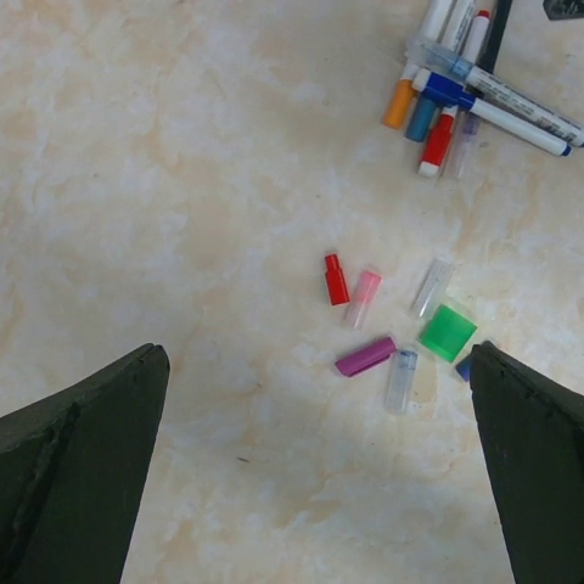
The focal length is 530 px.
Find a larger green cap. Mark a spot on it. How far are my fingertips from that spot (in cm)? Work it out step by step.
Where the fingertips would meet: pixel (316, 360), depth: about 14.9 cm
Larger green cap: pixel (445, 335), depth: about 34.4 cm
Forward = object depth - fingertip depth = 34.4 - 14.9 = 19.5 cm
Right of the fingertips: about 8.5 cm
Down from the fingertips: about 0.9 cm
Distance = sqrt(forward^2 + right^2 + down^2) = sqrt(19.5^2 + 8.5^2 + 0.9^2) = 21.3 cm
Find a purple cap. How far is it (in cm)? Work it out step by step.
Position in the image: (374, 353)
Edges: (339, 371), (393, 344)
Span in the image = sqrt((393 - 339)^2 + (371 - 344)^2) = 60 px
True span: about 4.0 cm
Distance = focal length * true span / span in the image = 530 * 4.0 / 60 = 35.3 cm
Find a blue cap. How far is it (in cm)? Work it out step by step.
Position in the image: (424, 112)
Edges: (413, 141), (429, 98)
Span in the image = sqrt((429 - 413)^2 + (141 - 98)^2) = 46 px
True span: about 2.8 cm
Distance = focal length * true span / span in the image = 530 * 2.8 / 46 = 32.3 cm
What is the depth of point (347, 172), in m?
0.358
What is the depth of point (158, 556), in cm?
38.5
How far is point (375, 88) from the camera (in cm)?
35.3
